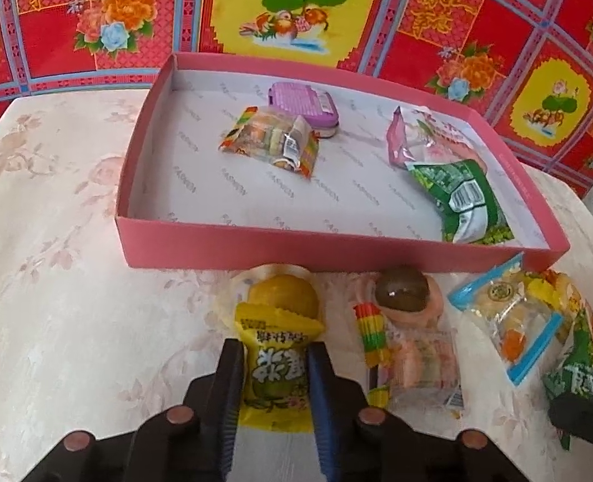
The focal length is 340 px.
The spot at <547, 264> is at a depth of 19.5 cm.
The spot at <482, 436> lies at roughly 6.6 cm from the camera.
Relative to the camera, the spot at <308, 378> sits at a depth of 11.0 cm.
The distance from the camera to the spot at <43, 146> is 17.0 cm.
